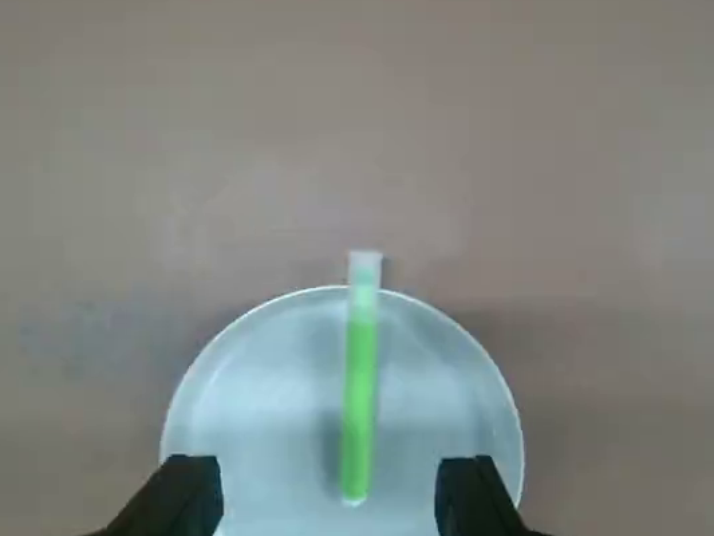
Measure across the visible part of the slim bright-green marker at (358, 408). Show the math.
Real size ≈ 13.7 cm
Opposite edges: (354, 505), (366, 251)
Size in pixels = √((366 - 354)² + (505 - 251)²) = 254 px
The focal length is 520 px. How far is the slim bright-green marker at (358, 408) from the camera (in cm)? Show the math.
Distance = focal length × real size / size in pixels = 520 × 13.7 / 254 = 28.0 cm
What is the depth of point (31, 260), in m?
0.272
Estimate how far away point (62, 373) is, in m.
0.276
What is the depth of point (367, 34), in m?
0.274
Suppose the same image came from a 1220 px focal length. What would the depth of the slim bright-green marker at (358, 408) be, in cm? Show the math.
Distance = focal length × real size / size in pixels = 1220 × 13.7 / 254 = 65.8 cm
